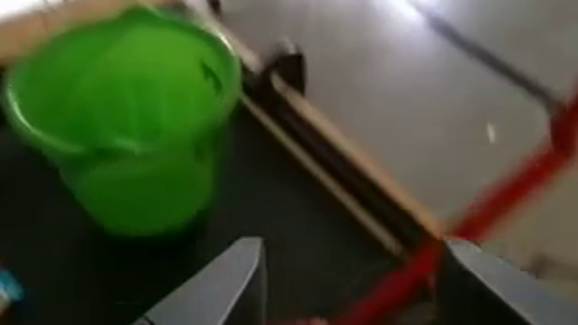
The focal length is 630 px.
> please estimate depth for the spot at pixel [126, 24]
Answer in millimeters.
~513 millimeters
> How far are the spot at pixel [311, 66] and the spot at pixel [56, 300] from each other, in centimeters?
~172.5 centimeters
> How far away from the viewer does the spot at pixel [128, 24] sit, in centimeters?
~51.3 centimeters
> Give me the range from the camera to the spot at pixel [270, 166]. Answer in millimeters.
~585 millimeters
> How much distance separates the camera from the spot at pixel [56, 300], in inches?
~18.9 inches
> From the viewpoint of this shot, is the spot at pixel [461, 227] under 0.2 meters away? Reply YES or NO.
NO
